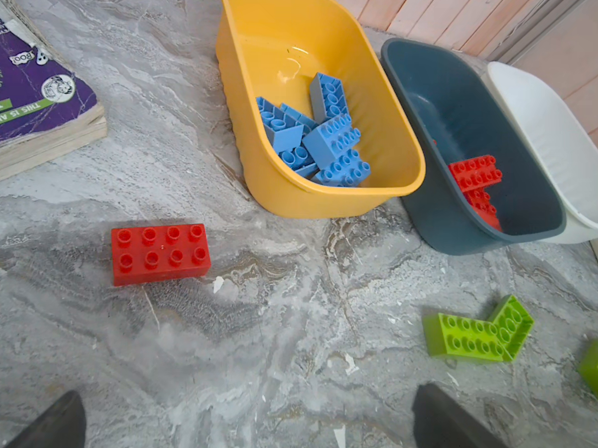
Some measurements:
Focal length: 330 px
Sorting objects by depth in ascending order, with depth measured from the camera, which comes first, the studs-up red brick located at (161, 252) or the blue brick located at (326, 93)?
1) the blue brick
2) the studs-up red brick
-> 2
Working left-to-right across the frame, which of the studs-up red brick located at (161, 252) and the blue brick located at (326, 93) gets handled last, the blue brick located at (326, 93) or the studs-up red brick located at (161, 252)?
1) the blue brick
2) the studs-up red brick
-> 1
To keep a tool well away from the studs-up red brick located at (161, 252), on which side of the blue brick located at (326, 93) should it wait, left or right in the image?
1) left
2) right
-> 2
